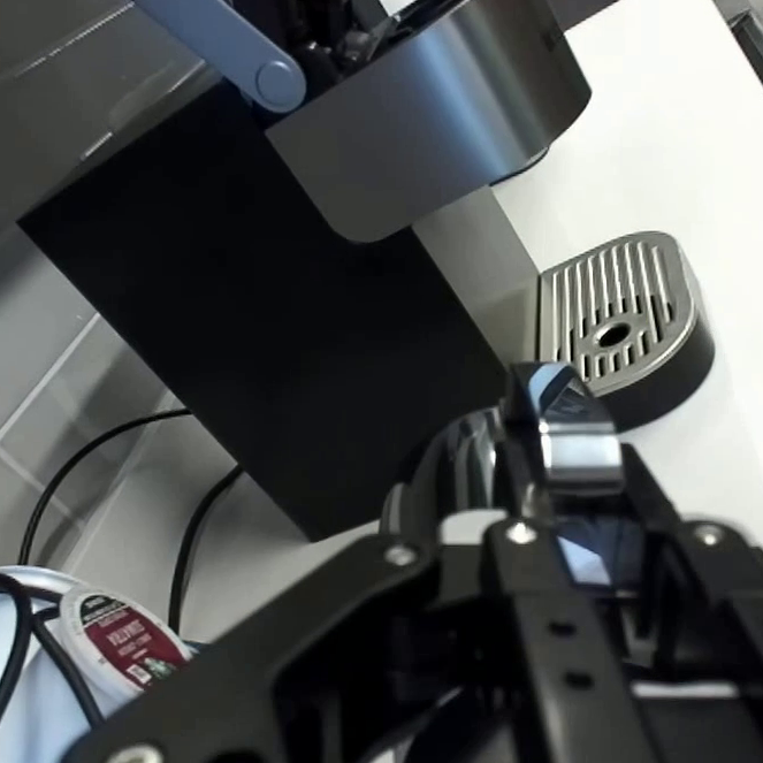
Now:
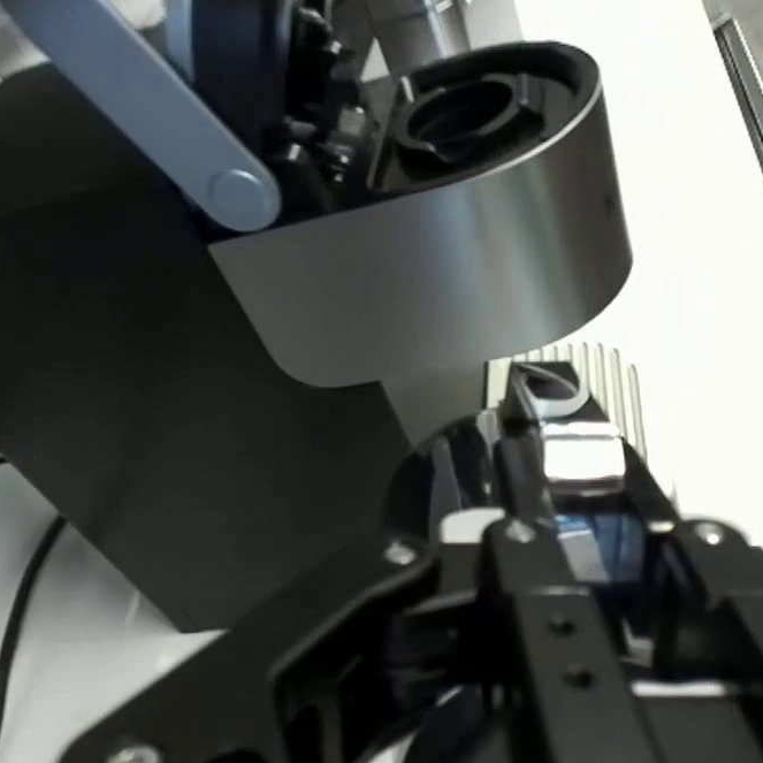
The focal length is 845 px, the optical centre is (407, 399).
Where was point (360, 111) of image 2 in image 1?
[363, 33]
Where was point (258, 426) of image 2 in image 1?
[330, 293]
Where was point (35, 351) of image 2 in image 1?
[163, 260]
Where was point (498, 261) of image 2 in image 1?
[469, 92]
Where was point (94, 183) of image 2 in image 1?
[185, 107]
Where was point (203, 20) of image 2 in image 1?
out of view
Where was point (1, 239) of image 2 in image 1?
[130, 167]
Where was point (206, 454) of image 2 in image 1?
[297, 330]
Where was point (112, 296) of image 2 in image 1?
[208, 195]
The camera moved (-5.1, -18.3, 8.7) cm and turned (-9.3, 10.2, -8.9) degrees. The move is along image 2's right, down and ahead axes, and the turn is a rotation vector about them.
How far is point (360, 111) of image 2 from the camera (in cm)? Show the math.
In image 1: (363, 33)
Lens distortion: small
With the camera's turn undone = (363, 33) rotated by (9.3, -10.2, 8.9) degrees = (274, -169)
Parallax in y = -169 − 111 = -280 px
Pixels from centre = -169 − 399 = -568 px
Depth = (focal length × move down − pixels from centre × move ahead) / parallax = (845 × (-18.3) − (-568) × 8.7) / (-280) = (-15463.5 − (-4941.6)) / (-280) = -10521.9 / (-280) = 37.6 cm
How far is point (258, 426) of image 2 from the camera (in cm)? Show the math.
In image 1: (330, 293)
Lens distortion: small
With the camera's turn undone = (330, 293) rotated by (9.3, -10.2, 8.9) degrees = (199, 120)
Parallax in y = 120 − 426 = -306 px
Pixels from centre = 120 − 399 = -279 px
Depth = (focal length × move down − pixels from centre × move ahead) / parallax = (845 × (-18.3) − (-279) × 8.7) / (-306) = (-15463.5 − (-2427.3)) / (-306) = -13036.2 / (-306) = 42.6 cm
